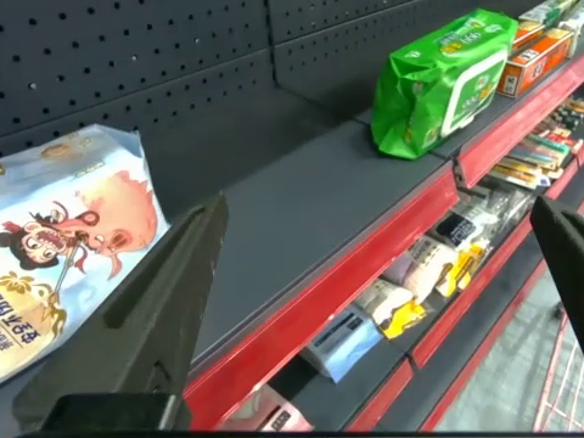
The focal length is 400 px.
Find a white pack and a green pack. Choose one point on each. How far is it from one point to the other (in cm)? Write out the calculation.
White pack: at (48, 263), depth ≈ 24.5 cm
Green pack: at (443, 79), depth ≈ 38.1 cm
Offset in the image plane ≈ 32.0 cm
Depth offset = 38.1 − 24.5 = 13.6 cm
Straight-line distance = √(offset in the image plane² + depth offset²) = √(32.0² + 13.6²) = 34.8 cm
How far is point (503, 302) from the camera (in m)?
1.264
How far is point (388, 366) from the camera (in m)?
0.720
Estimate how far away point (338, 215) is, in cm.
37.3
